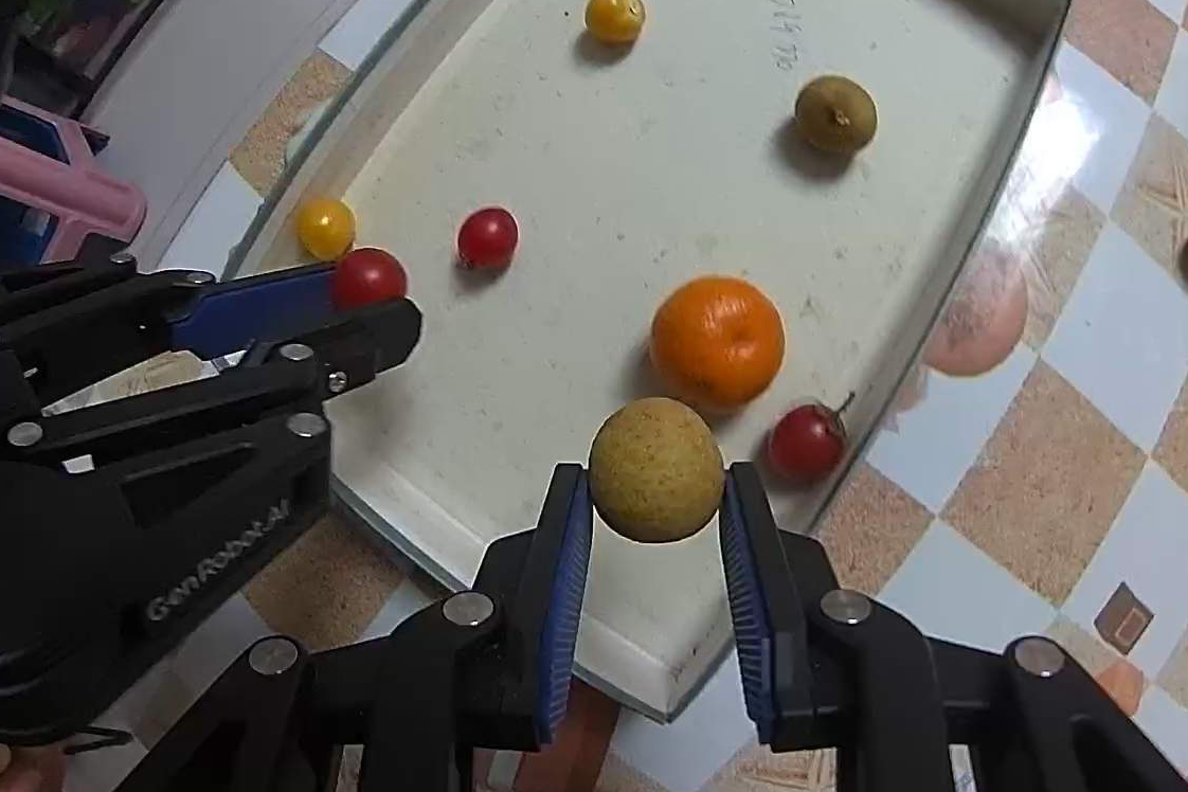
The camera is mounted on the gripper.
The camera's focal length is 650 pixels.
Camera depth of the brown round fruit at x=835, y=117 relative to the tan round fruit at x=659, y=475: farther.
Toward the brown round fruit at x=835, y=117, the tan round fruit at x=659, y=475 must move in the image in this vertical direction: up.
